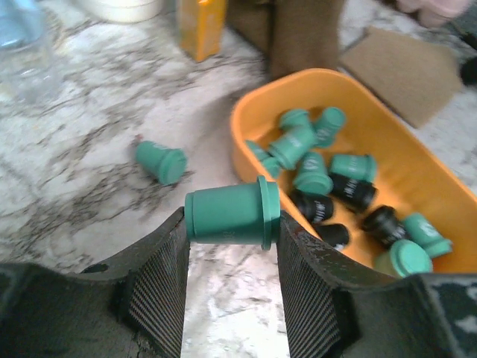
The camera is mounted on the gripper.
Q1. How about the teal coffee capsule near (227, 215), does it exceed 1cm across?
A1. Yes

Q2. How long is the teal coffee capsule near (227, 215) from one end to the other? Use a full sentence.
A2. In real life, the teal coffee capsule near (227, 215) is about 4.3cm long.

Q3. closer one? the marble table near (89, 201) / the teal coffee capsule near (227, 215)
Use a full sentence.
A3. The marble table near (89, 201) and the teal coffee capsule near (227, 215) differ in depth, and the closer of them is the teal coffee capsule.

